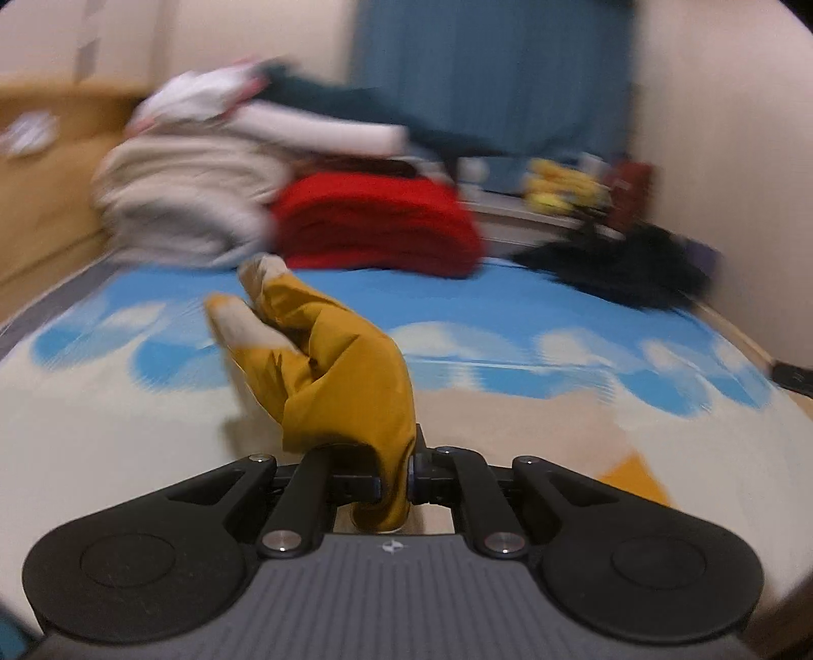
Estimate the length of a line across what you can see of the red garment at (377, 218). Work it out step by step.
Real size ≈ 25.9 cm
Endpoints: (375, 267), (380, 175)
Apparent size = √((380 − 375)² + (267 − 175)²) = 92 px
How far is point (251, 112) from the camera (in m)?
0.917
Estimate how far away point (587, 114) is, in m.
1.828
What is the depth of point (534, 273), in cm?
117.9
